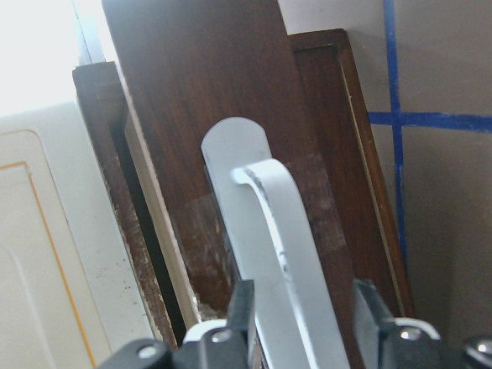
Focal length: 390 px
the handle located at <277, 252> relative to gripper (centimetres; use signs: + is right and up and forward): (-1, +2, -1)
